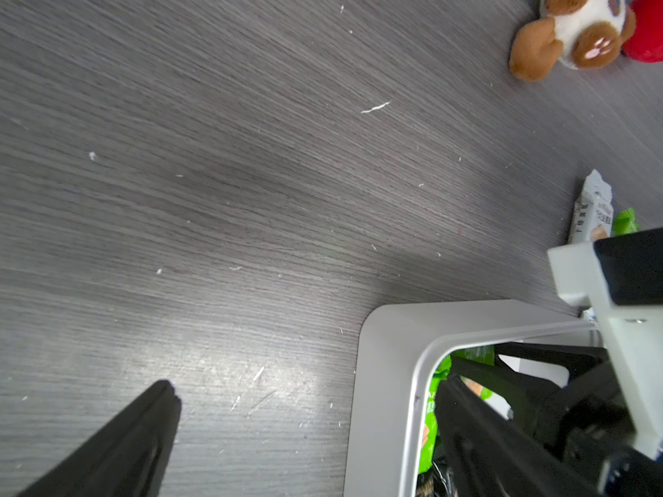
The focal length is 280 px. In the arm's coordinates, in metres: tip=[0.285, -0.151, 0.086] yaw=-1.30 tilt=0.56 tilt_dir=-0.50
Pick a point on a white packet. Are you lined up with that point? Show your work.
White packet: at (591, 226)
Where the gripper would land: (247, 325)
Error right in the image ≈ 0.330 m
Error up in the image ≈ 0.049 m
Image right, in the arm's axes = (cos(yaw), sin(yaw)) = (cos(-1.30), sin(-1.30)) = (0.267, -0.964)
Image up, in the arm's axes = (-sin(yaw), cos(yaw)) = (0.964, 0.267)
Move = error right × image right + error up × image up = 0.330 × (0.267, -0.964) + 0.049 × (0.964, 0.267) = (0.135, -0.305) m
Goal = tip + move = (0.285, -0.151) + (0.135, -0.305) = (0.420, -0.456) m
Length of the move = √(0.135² + (-0.305)²) = 0.334 m
Lined up (within 0.02 m)? 0.334 ≥ 0.02, so no
